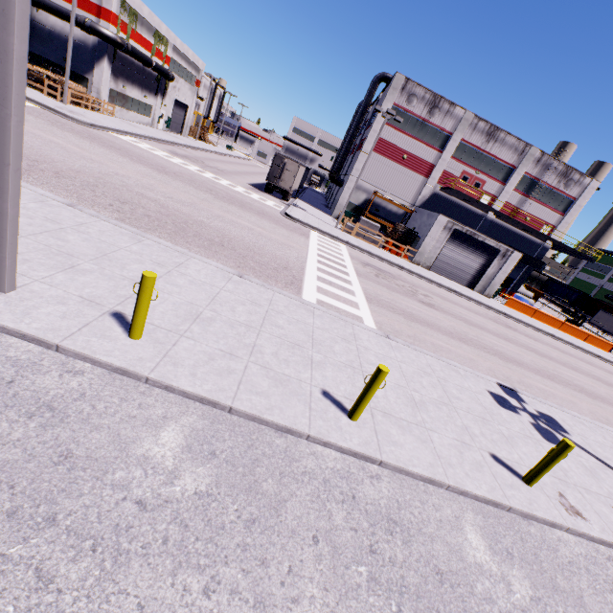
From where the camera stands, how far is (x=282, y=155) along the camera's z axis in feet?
97.7

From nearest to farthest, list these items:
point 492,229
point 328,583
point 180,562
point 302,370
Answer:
point 180,562
point 328,583
point 302,370
point 492,229

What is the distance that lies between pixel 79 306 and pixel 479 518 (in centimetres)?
752

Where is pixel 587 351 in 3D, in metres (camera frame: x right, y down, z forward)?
(24.98, 4.04, 27.23)

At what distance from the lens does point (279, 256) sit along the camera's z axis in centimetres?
1373

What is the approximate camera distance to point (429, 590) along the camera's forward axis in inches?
145

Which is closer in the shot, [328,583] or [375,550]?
[328,583]

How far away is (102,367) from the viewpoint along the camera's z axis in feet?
14.7

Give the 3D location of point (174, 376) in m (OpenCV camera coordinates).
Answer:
(-2.03, 1.08, 4.72)

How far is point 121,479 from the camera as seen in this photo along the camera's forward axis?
3.34 meters

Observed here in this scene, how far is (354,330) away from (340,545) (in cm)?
601

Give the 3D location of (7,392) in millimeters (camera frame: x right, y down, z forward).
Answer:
(-3553, 1018, 3639)

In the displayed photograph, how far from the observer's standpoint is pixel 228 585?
2934 millimetres

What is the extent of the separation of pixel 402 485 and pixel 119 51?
143 ft

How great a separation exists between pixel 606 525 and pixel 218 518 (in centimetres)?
758

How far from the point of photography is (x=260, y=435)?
15.1 feet

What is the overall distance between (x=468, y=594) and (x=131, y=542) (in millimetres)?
4034

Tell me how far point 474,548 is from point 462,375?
589cm

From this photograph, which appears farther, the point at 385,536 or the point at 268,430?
the point at 268,430

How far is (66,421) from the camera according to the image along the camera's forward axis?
3625 millimetres

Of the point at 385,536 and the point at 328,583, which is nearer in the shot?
the point at 328,583

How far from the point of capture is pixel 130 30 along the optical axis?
31.1 m

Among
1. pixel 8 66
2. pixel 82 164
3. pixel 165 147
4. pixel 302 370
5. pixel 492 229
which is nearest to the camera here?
pixel 8 66
